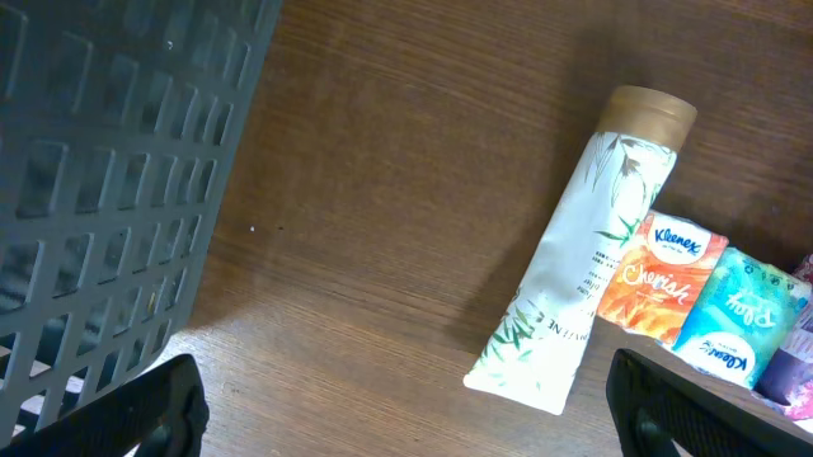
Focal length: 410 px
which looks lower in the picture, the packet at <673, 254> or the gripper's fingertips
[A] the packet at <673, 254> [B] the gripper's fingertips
[B] the gripper's fingertips
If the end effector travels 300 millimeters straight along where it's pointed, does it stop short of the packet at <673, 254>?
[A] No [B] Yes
[A] No
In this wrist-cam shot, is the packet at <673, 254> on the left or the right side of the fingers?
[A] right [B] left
[A] right
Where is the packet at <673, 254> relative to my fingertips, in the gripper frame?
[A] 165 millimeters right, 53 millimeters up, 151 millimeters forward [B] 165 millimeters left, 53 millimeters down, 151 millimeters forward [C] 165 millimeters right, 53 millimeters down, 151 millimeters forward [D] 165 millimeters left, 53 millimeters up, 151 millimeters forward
[C] 165 millimeters right, 53 millimeters down, 151 millimeters forward
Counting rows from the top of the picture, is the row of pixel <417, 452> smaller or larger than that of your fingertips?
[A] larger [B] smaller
[A] larger
